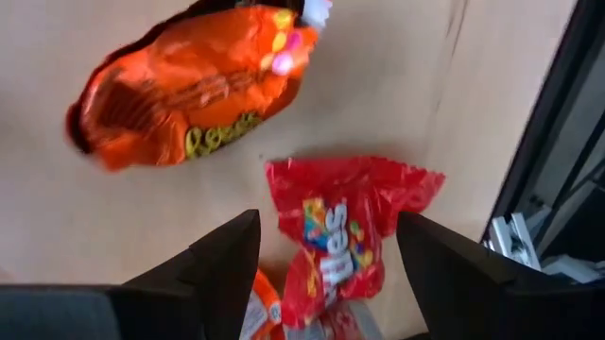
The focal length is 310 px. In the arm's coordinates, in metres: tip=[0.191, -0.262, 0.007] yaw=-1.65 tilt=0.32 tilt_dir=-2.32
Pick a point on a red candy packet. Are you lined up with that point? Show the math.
Red candy packet: pixel (347, 227)
Where the gripper would land: (329, 218)
Error right in the image ~ 0.009 m
Error up in the image ~ -0.006 m
Image right, in the arm's axes = (cos(yaw), sin(yaw)) = (cos(-1.65), sin(-1.65)) = (-0.079, -0.997)
Image up, in the arm's axes = (-sin(yaw), cos(yaw)) = (0.997, -0.079)
Move = error right * image right + error up * image up = 0.009 * (-0.079, -0.997) + (-0.006) * (0.997, -0.079) = (-0.007, -0.008) m
Goal = tip + move = (0.191, -0.262) + (-0.007, -0.008) = (0.184, -0.270) m
Length of the move = sqrt((-0.007)**2 + (-0.008)**2) = 0.011 m
Lined up (within 0.02 m)? 0.011 < 0.02, so yes
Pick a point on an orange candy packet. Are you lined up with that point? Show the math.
Orange candy packet: pixel (190, 87)
Where the gripper would land: (329, 218)
Error right in the image ~ -0.038 m
Error up in the image ~ 0.052 m
Image right, in the arm's axes = (cos(yaw), sin(yaw)) = (cos(-1.65), sin(-1.65)) = (-0.079, -0.997)
Image up, in the arm's axes = (-sin(yaw), cos(yaw)) = (0.997, -0.079)
Move = error right * image right + error up * image up = -0.038 * (-0.079, -0.997) + 0.052 * (0.997, -0.079) = (0.055, 0.034) m
Goal = tip + move = (0.191, -0.262) + (0.055, 0.034) = (0.246, -0.228) m
Length of the move = sqrt(0.055**2 + 0.034**2) = 0.065 m
Lined up (within 0.02 m)? 0.065 >= 0.02, so no
